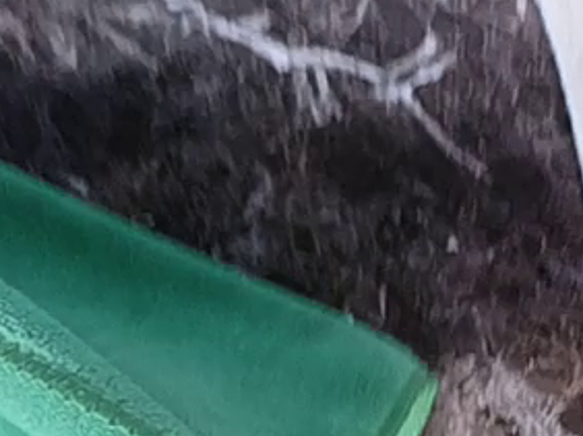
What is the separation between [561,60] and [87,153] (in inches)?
7.16

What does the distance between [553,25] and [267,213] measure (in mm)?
129

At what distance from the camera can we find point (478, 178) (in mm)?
247

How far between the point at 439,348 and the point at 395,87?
0.095 metres

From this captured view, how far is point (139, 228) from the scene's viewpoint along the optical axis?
0.231 meters

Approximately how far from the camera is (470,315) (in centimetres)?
24.2

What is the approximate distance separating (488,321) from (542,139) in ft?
0.225

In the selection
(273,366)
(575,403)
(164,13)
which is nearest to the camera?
(273,366)

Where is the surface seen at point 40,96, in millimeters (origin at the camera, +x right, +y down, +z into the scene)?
(-99, -48, 265)

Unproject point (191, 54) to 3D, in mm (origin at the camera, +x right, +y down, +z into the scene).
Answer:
(-38, -62, 261)

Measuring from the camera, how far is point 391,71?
254 millimetres

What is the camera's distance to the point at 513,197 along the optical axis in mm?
246

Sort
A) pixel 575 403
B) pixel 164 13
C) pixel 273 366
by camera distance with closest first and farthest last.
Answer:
1. pixel 273 366
2. pixel 575 403
3. pixel 164 13

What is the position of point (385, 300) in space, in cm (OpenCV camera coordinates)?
(3.3, 2.9, 24.5)

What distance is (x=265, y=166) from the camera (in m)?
0.254

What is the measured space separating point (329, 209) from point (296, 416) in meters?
0.082

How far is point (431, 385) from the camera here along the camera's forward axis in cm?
23.3

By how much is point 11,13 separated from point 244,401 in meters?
0.188

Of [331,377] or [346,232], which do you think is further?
[346,232]

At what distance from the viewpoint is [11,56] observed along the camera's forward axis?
0.879 ft

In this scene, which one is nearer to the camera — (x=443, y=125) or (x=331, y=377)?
(x=331, y=377)

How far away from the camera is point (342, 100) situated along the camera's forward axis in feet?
0.835

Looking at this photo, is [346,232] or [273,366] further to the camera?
[346,232]
